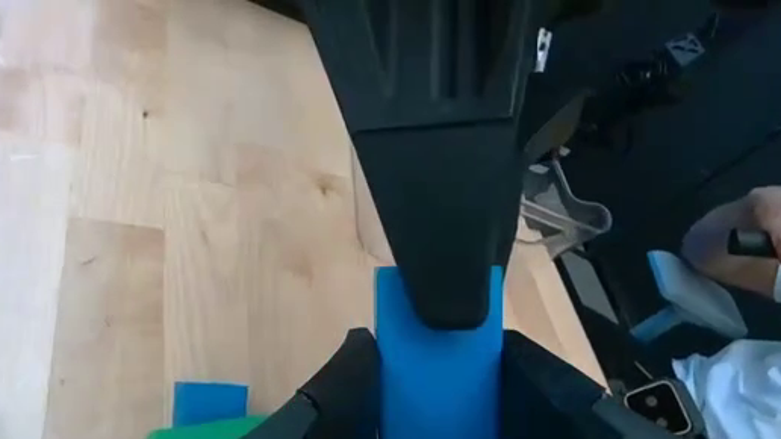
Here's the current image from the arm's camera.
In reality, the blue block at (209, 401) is 0.017m wide.
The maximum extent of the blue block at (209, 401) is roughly 0.031m.
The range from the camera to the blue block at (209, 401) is 0.225m.
